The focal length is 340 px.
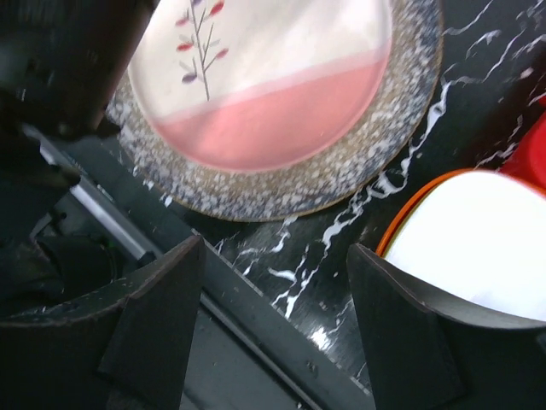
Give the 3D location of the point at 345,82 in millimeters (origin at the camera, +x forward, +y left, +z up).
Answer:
(256, -53, 97)

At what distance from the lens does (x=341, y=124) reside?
0.253m

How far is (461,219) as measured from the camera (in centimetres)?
17.0

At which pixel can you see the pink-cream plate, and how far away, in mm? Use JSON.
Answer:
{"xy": [265, 77], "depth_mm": 269}

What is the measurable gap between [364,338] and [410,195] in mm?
159

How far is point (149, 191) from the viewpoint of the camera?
0.299 meters

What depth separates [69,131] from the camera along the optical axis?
12.4 cm

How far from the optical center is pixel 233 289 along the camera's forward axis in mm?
287

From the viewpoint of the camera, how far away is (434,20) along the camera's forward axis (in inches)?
9.44

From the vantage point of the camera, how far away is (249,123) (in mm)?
268

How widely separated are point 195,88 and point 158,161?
6.9 centimetres

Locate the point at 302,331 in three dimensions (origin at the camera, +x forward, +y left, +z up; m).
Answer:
(0.261, -0.020, -0.096)

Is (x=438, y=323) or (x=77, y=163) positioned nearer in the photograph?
(x=438, y=323)

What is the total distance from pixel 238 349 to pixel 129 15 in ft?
0.787

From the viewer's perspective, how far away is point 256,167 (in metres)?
0.262

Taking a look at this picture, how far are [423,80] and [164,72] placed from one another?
208mm

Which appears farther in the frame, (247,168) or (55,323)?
(247,168)

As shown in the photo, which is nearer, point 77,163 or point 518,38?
point 518,38
